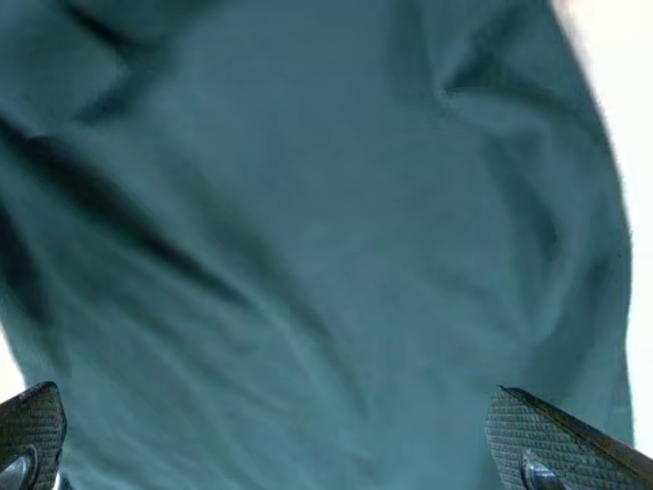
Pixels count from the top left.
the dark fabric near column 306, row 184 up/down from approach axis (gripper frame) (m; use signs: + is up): 0.005
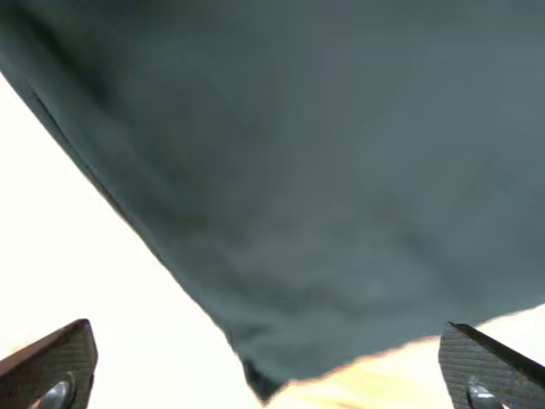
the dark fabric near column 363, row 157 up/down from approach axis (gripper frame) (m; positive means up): 0.019
